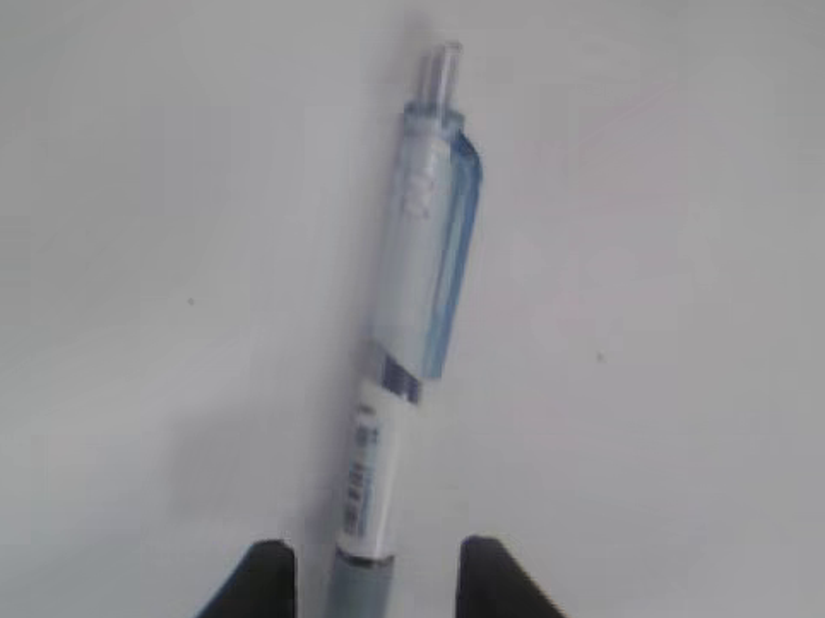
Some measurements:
- If the hand keeps moving straight where it points, how far until the fingertips are level with the pen at pixel (377,509)? Reply in plain English.
- Roughly 3.6 cm ahead of the tips.
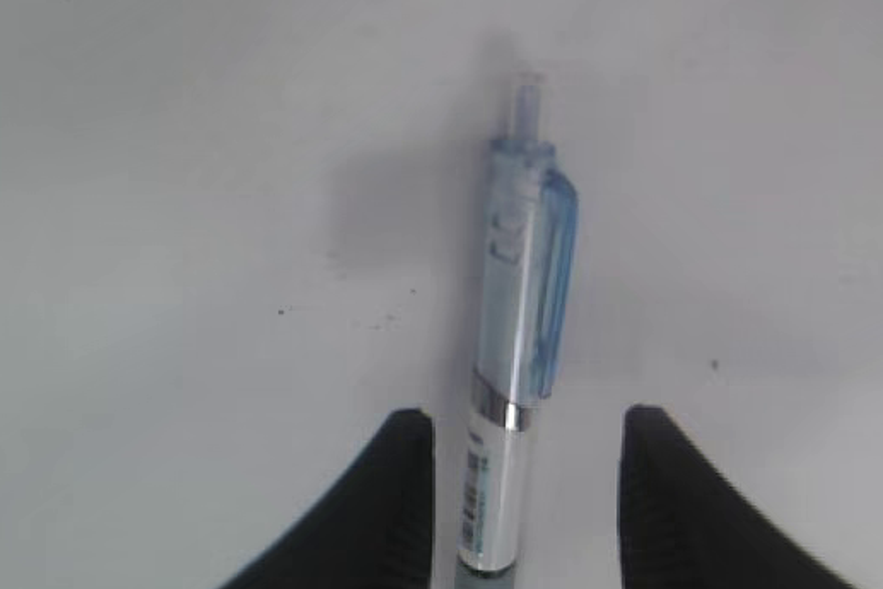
- If the hand keeps moving straight where it points, how far until the fingertips are level with the blue pen at pixel (514,362)? Reply in plain English.
- Roughly 2.9 cm ahead of the tips.
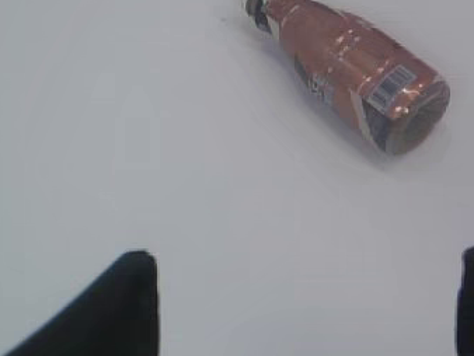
- If the hand keeps moving straight where it points, how far until the fingertips are level with the coffee at pixel (348,67)? Reply in plain English.
- Roughly 29.1 cm ahead of the tips.
